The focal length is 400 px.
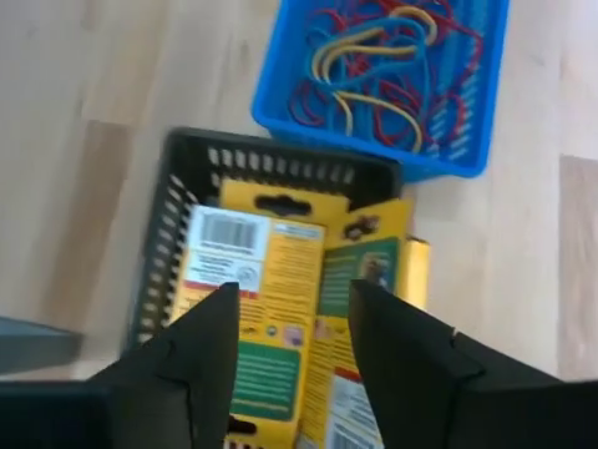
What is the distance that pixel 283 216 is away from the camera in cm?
22.1

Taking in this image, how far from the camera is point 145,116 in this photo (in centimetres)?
24.4

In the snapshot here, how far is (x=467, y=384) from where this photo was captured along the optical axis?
2.33 inches

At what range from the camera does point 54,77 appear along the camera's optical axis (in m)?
0.243

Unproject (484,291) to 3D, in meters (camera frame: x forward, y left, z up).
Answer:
(0.242, -0.106, -0.039)

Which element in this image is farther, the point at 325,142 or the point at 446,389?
the point at 325,142

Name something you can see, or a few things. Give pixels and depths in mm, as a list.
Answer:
- black basket (187, 237): 206 mm
- yellow-and-green packs (278, 312): 202 mm

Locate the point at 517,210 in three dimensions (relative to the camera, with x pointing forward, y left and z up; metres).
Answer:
(0.256, -0.132, 0.009)

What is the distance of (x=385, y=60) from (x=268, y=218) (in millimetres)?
123

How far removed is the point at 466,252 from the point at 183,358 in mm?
218

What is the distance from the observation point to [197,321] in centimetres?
7.7

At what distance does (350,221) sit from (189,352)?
5.56 inches

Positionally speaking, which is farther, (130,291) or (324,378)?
(130,291)

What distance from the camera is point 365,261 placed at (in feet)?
0.577

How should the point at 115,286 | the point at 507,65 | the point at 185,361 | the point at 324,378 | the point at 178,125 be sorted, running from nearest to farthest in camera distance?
the point at 185,361 → the point at 324,378 → the point at 115,286 → the point at 178,125 → the point at 507,65

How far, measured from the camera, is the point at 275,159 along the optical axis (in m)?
0.199

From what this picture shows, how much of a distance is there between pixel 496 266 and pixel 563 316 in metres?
0.046

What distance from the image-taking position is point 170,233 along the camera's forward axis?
19.1 centimetres
